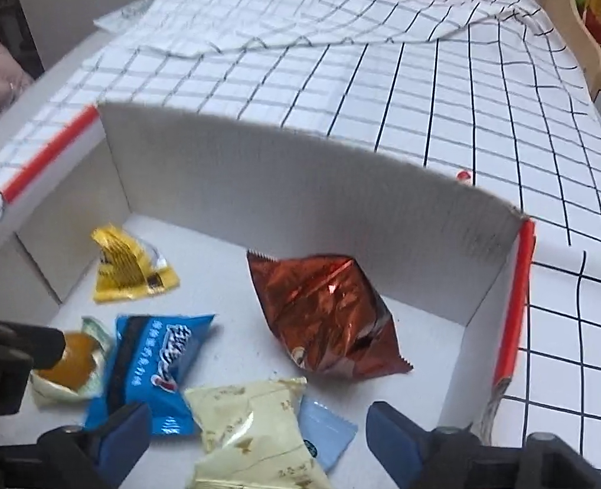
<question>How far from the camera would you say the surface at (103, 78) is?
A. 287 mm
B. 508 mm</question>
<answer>B</answer>
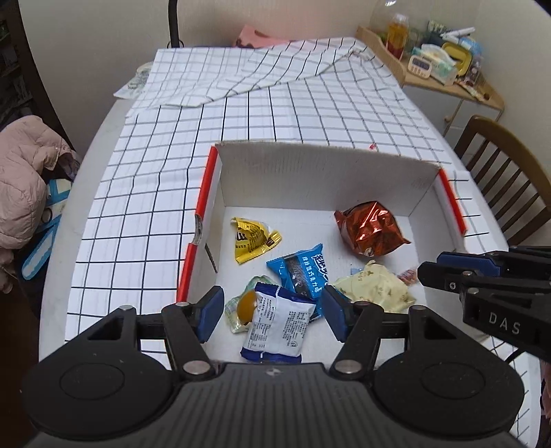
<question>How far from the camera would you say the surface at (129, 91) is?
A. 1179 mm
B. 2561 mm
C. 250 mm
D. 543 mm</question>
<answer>D</answer>
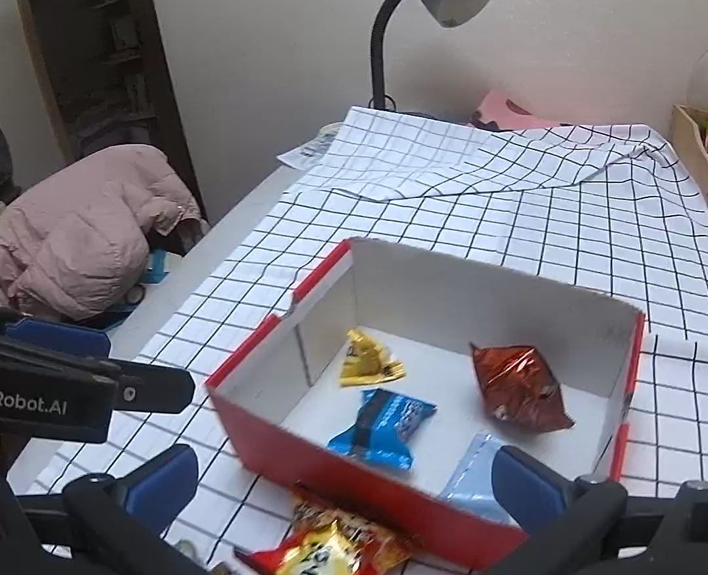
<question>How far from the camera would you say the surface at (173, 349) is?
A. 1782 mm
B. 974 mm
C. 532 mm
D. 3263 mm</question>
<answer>C</answer>
